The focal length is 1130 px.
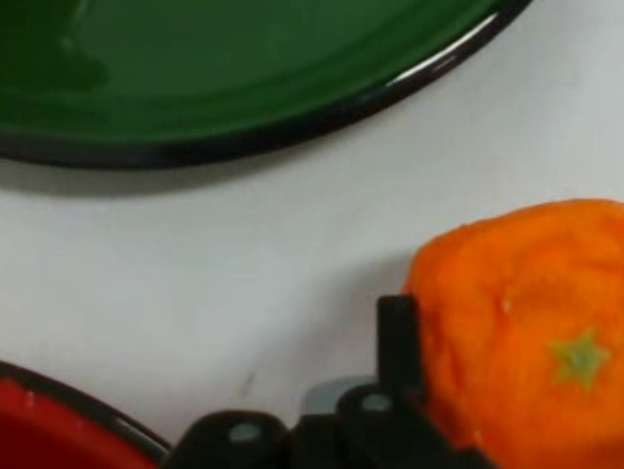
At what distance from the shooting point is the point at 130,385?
0.806 ft

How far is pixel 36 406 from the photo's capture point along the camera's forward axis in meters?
0.202

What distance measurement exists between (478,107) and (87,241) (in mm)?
93

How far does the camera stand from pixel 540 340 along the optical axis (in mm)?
179

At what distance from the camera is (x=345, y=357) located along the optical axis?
0.798ft

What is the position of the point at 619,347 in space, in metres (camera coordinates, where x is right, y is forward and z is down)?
(0.048, 0.177, 0.018)

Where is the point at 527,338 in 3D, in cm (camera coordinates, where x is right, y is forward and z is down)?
(3.4, 17.9, 1.7)

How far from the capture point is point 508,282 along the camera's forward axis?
0.616 ft

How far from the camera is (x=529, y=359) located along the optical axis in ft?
0.581

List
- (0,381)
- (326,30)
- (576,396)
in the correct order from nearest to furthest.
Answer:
1. (576,396)
2. (0,381)
3. (326,30)

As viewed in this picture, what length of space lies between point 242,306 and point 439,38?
0.072 metres

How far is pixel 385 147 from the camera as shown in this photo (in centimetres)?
25.5

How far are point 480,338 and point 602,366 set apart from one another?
0.020 meters

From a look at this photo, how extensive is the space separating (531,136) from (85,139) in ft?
0.320

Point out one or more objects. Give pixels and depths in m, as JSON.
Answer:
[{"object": "orange fruit", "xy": [570, 351], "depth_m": 0.177}]

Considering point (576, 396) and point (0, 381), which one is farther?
point (0, 381)

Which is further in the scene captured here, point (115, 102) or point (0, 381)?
point (115, 102)

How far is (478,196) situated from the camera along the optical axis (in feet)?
0.821
